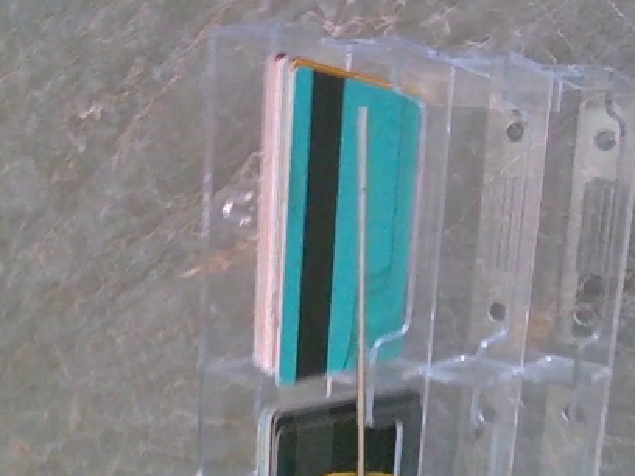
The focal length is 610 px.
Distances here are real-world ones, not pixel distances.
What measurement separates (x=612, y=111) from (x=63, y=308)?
33.9 centimetres

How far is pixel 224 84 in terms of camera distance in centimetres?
30.9

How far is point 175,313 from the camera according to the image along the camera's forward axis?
1.107 ft

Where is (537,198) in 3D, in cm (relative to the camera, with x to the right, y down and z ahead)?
(8.1, -1.5, 22.0)

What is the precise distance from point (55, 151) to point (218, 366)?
18.1 cm

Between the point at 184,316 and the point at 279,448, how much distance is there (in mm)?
173

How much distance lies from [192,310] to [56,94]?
169 millimetres

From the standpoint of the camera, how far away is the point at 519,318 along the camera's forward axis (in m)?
0.225

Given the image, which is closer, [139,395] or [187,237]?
[187,237]

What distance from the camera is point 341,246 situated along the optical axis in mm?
175

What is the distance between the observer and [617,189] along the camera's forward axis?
204 millimetres

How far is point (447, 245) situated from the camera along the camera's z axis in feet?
0.793

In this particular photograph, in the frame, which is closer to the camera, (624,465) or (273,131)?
(273,131)

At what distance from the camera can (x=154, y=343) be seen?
0.348m

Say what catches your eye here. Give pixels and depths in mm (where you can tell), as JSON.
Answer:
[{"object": "teal card", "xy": [382, 220], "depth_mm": 187}, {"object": "clear tray", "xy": [548, 265]}]

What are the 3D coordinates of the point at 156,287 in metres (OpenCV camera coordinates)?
(-0.089, 0.028, 0.345)

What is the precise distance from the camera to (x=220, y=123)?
312 mm

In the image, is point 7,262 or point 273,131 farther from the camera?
point 7,262
